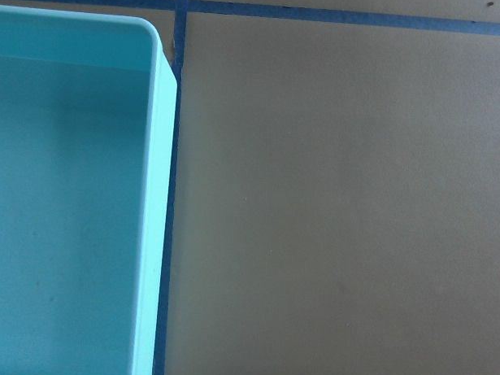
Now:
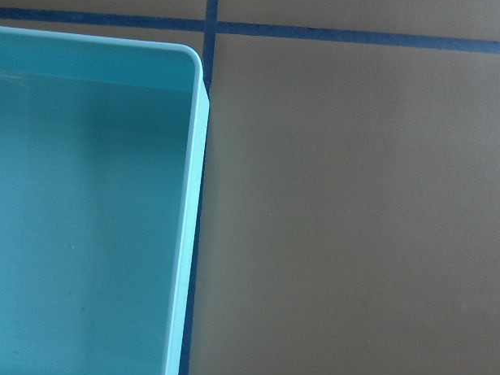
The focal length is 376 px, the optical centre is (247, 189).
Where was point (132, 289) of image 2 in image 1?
[104, 277]
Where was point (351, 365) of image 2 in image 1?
[328, 351]
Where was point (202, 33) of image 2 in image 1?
[173, 12]
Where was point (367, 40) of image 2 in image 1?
[343, 19]
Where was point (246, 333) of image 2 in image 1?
[222, 321]
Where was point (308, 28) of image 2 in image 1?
[283, 7]
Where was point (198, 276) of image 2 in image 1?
[172, 264]
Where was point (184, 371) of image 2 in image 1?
[159, 360]
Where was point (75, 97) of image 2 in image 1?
[40, 78]
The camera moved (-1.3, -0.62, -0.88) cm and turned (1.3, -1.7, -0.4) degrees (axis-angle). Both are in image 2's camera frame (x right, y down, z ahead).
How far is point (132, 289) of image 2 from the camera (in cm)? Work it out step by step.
Same point in image 1: (104, 277)
Lens distortion: small
With the camera's turn undone = (104, 277) rotated by (-1.3, 1.7, 0.4) degrees = (115, 284)
Disparity in x = 115 − 132 = -17 px
Pixels from centre = 115 − 247 = -132 px
Depth = (focal length × move right − pixels from centre × move ahead) / disparity = (376 × (-1.3) − (-132) × (-0.88)) / (-17) = (-488.8 − 116.16) / (-17) = -604.96 / (-17) = 35.6 cm
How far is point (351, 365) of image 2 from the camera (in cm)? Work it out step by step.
Same point in image 1: (328, 351)
Lens distortion: small
With the camera's turn undone = (328, 351) rotated by (-1.3, 1.7, 0.4) degrees = (339, 363)
Disparity in x = 339 − 351 = -12 px
Pixels from centre = 339 − 247 = 92 px
Depth = (focal length × move right − pixels from centre × move ahead) / disparity = (376 × (-1.3) − 92 × (-0.88)) / (-12) = (-488.8 − (-80.96)) / (-12) = -407.84 / (-12) = 34.0 cm
